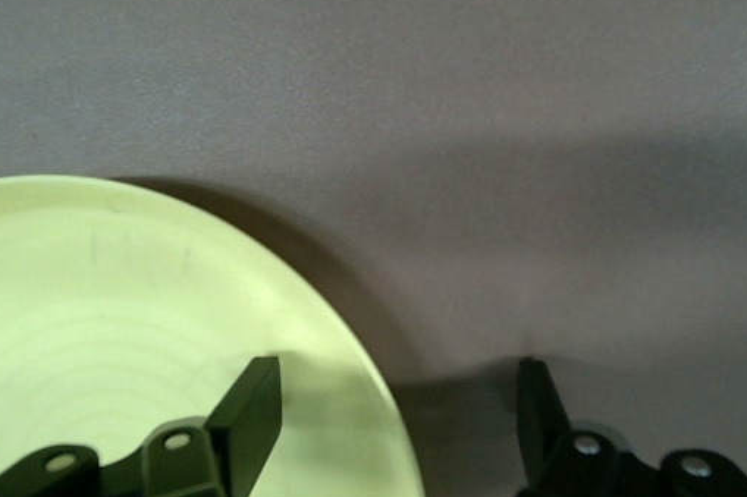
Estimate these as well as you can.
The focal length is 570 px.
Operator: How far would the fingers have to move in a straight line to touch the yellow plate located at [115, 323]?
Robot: 80 millimetres
